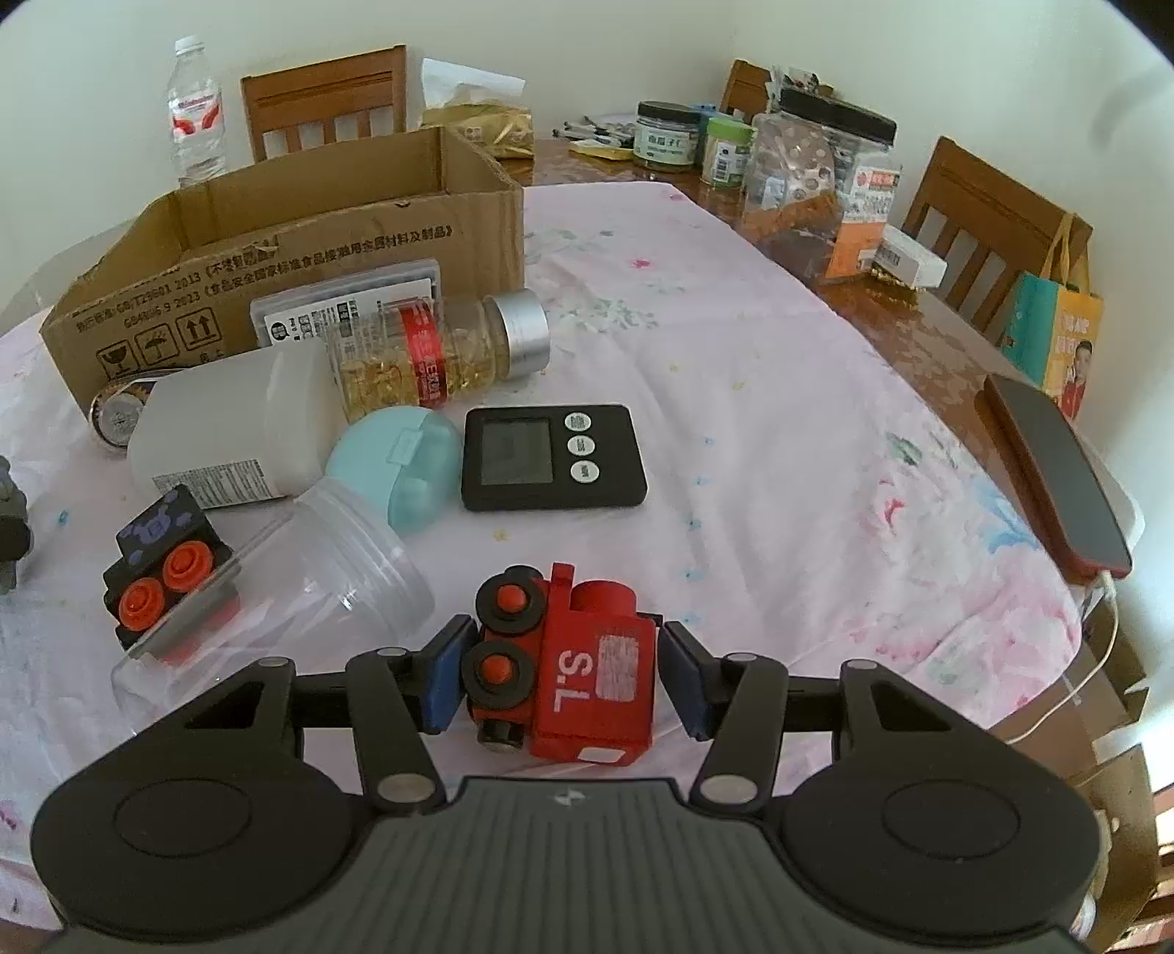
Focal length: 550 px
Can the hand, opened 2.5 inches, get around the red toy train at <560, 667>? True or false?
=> true
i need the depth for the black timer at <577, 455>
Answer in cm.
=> ~20.9 centimetres
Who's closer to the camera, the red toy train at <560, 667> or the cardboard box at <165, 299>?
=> the red toy train
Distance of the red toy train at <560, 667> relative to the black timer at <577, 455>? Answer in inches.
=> ~4.1 inches
